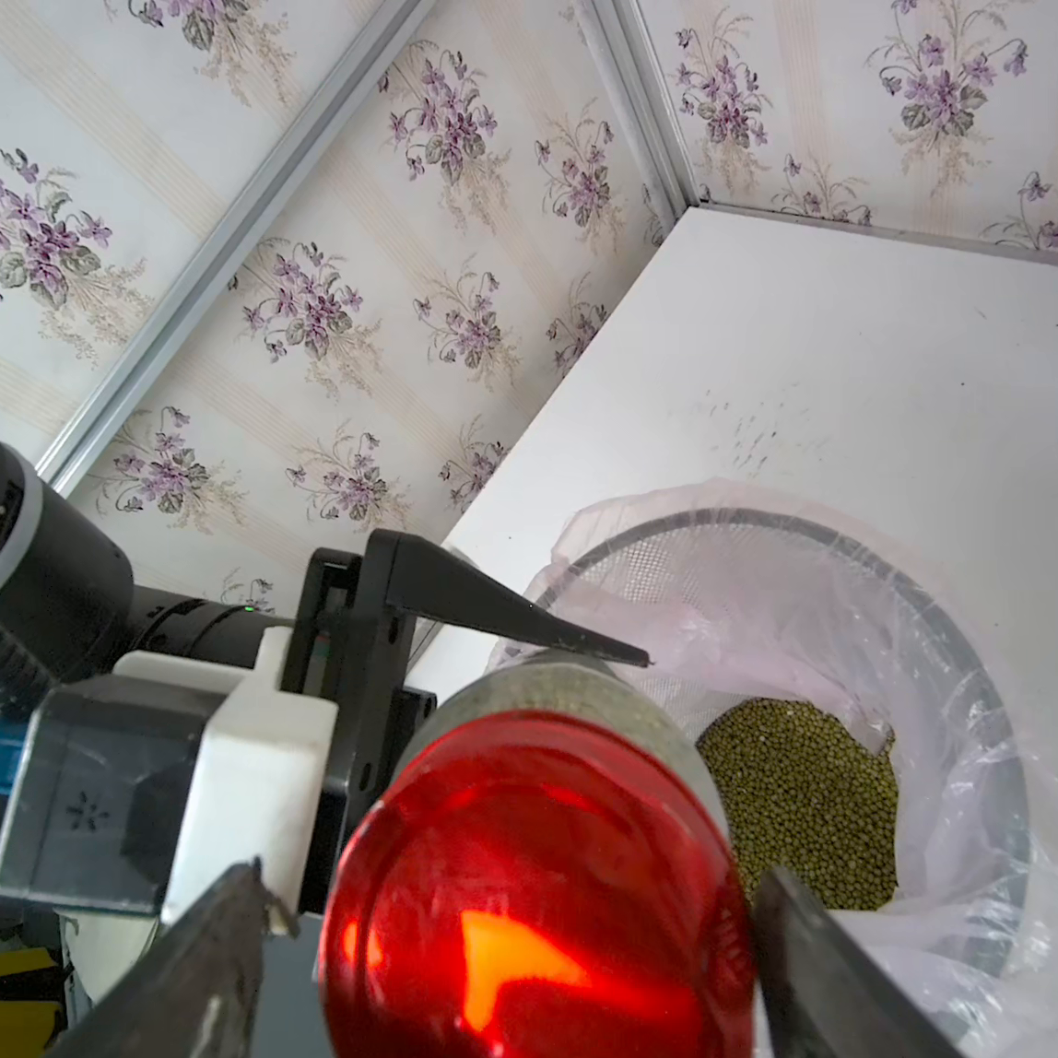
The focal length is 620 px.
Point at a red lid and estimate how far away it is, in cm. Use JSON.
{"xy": [540, 954], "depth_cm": 8.1}
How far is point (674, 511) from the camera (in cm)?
32.5
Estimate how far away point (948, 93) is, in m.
0.53
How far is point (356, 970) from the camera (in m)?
0.09
